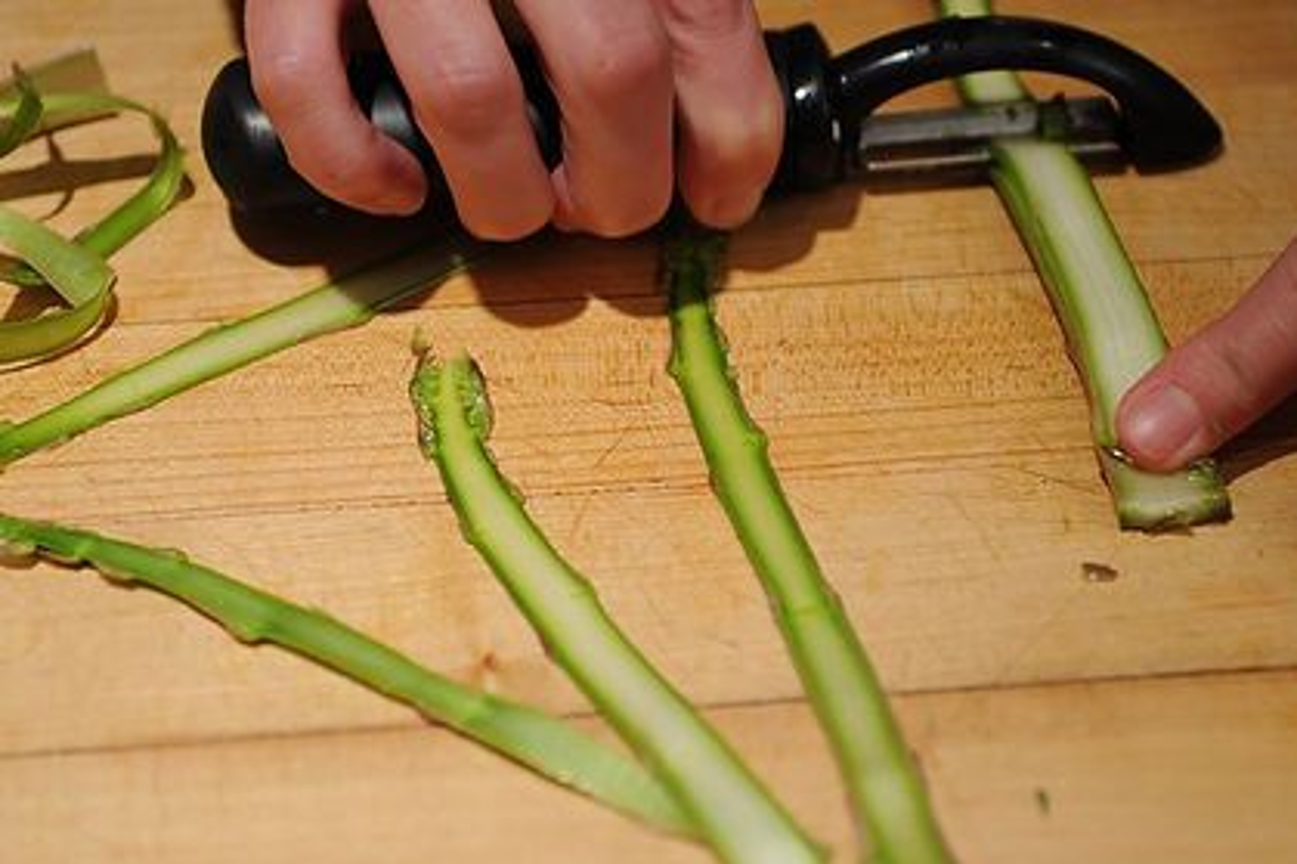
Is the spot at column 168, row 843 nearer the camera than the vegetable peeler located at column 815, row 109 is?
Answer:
Yes.
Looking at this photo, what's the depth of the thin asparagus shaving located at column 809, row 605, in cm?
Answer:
38.4 cm.
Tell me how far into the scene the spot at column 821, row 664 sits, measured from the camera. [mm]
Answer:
378 mm.
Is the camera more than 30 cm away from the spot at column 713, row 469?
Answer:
Yes.
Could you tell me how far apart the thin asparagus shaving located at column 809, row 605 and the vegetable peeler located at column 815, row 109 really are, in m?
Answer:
0.099 m.
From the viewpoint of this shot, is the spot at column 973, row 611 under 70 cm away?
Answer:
Yes.
